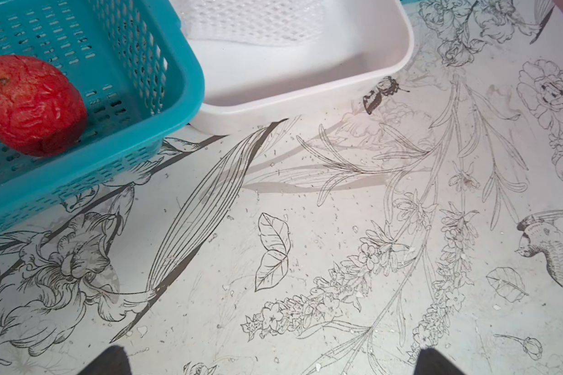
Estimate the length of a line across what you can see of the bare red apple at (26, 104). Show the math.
True span: about 6.4 cm
Edges: (6, 146), (48, 63)
Span in the image = sqrt((48 - 6)^2 + (146 - 63)^2) = 93 px
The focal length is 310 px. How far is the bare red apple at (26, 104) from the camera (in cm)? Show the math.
Depth = focal length * true span / span in the image = 310 * 6.4 / 93 = 21.3 cm
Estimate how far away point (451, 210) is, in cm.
33.0
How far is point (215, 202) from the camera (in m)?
0.282
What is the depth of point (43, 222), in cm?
25.0
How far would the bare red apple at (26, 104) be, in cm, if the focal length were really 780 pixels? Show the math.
Depth = focal length * true span / span in the image = 780 * 6.4 / 93 = 53.7 cm
